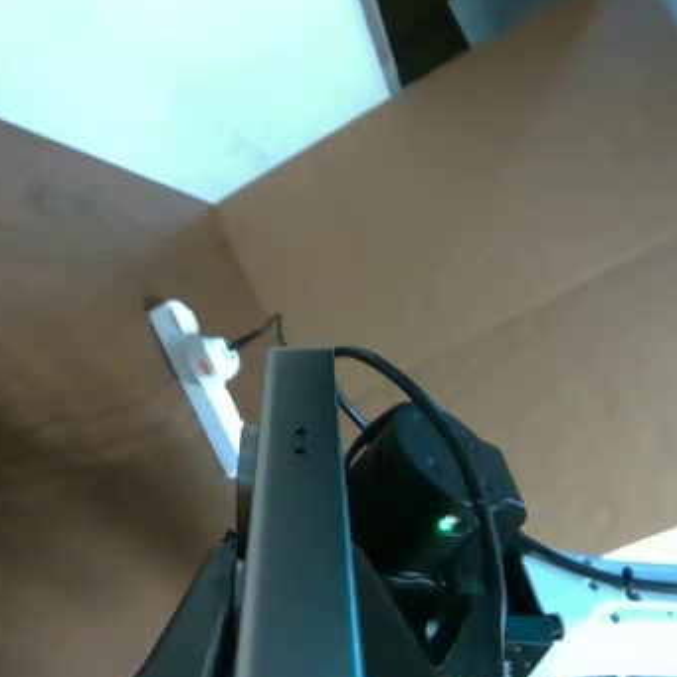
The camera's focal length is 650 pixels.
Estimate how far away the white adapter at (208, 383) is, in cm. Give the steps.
Real span ≈ 6.4 cm
Edge pixels: (186, 395), (237, 369)
Span in pixels = √((237 - 186)² + (395 - 369)²) = 57 px
Distance from the camera = focal length × real span / span in pixels = 650 × 6.4 / 57 = 73.0 cm
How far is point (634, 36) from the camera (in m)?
0.93
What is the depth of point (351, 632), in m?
0.07
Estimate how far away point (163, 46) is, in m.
0.65
